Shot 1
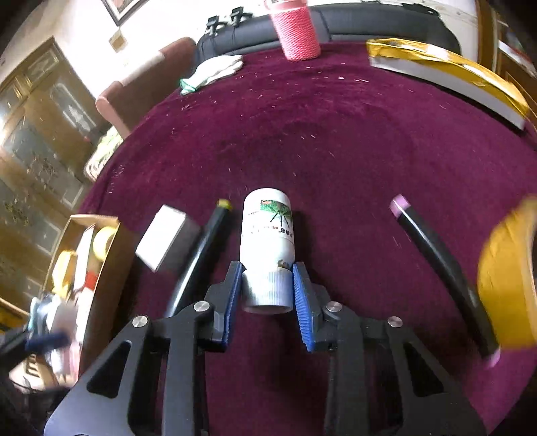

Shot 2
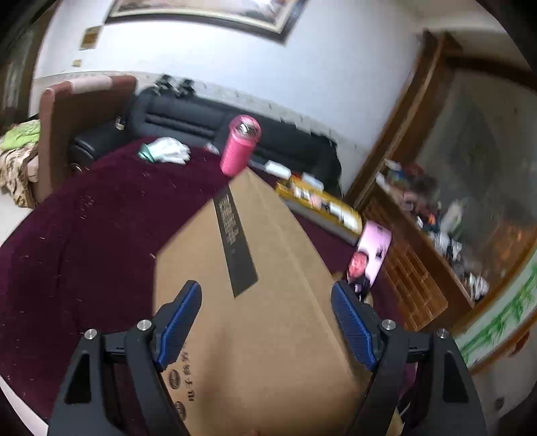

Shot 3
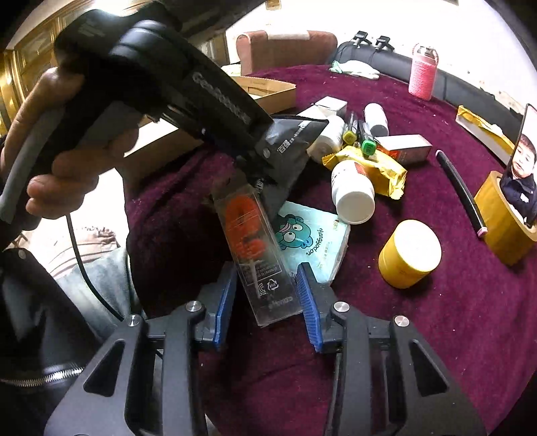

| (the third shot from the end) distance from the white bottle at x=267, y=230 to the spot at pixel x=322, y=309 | 5.6 cm |
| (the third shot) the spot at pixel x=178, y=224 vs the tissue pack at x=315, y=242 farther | the spot at pixel x=178, y=224 |
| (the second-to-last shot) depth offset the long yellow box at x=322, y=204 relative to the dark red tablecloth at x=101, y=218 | 30.8 cm |
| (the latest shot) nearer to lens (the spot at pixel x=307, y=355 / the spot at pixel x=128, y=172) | the spot at pixel x=307, y=355 |
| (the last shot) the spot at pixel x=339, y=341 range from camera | 6.4 cm |
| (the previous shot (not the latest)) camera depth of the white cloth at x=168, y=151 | 56.9 cm |
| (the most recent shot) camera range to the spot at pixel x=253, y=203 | 12.9 cm |
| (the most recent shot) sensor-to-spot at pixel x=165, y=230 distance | 16.5 cm |
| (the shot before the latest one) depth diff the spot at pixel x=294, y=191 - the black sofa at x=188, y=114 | -68.4 cm |
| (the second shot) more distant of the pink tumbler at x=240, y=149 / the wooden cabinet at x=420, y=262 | the wooden cabinet |
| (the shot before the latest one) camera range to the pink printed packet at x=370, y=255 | 35.5 cm |
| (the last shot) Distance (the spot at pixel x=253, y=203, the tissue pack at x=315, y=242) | 4.7 cm |
